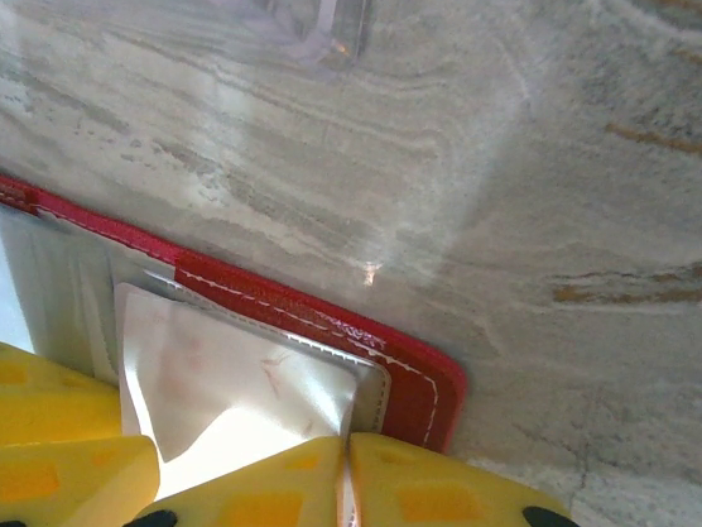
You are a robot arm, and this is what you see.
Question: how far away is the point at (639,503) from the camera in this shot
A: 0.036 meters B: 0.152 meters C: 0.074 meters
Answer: C

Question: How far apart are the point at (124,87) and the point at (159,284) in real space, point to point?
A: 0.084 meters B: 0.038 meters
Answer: B

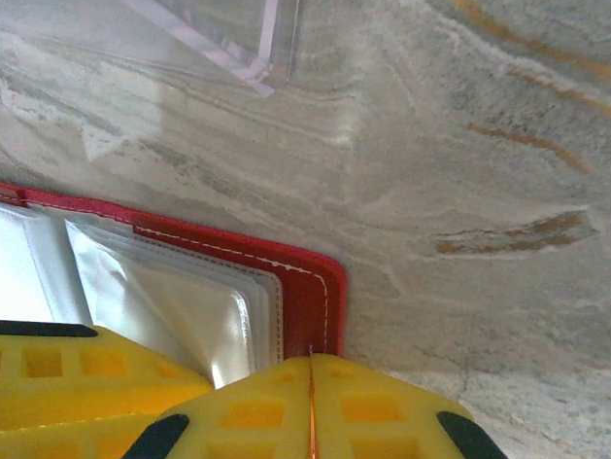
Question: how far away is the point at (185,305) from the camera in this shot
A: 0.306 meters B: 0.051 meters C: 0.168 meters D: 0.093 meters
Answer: D

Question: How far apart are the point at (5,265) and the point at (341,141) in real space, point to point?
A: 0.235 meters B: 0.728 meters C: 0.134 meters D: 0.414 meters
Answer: C

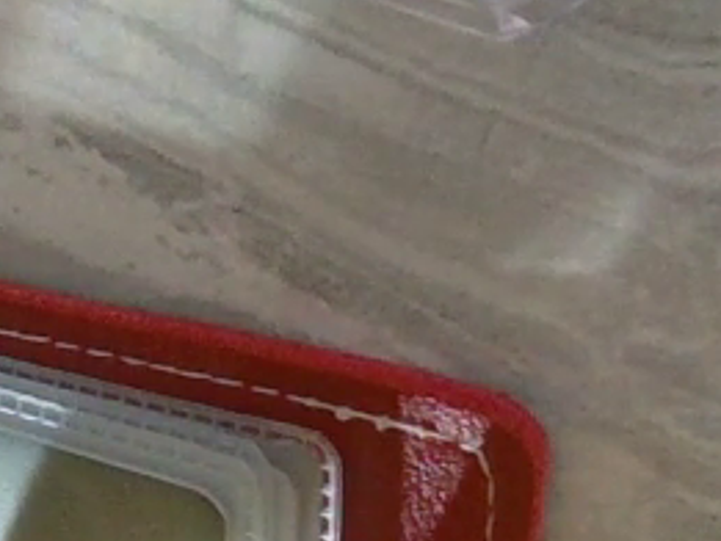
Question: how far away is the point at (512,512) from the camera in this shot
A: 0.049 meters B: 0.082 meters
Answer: B

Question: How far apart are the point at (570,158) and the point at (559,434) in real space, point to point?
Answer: 0.021 meters

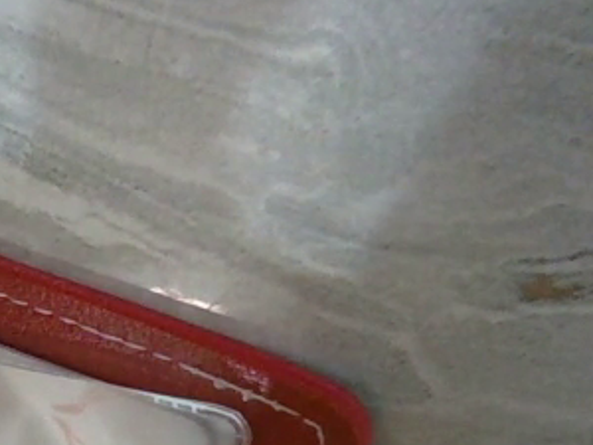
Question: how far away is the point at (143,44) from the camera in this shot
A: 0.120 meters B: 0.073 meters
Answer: B

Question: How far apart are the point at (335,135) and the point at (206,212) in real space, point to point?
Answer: 0.015 meters

